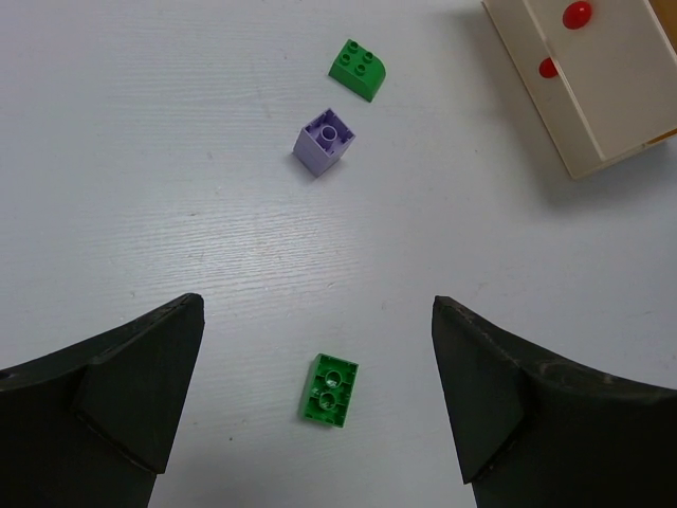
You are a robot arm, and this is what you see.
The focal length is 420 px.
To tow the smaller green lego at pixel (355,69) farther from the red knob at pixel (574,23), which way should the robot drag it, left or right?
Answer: Left.
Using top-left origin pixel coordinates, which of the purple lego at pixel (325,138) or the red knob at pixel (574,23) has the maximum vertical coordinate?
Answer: The purple lego.
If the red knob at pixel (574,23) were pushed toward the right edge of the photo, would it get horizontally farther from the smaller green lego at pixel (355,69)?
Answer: Yes.
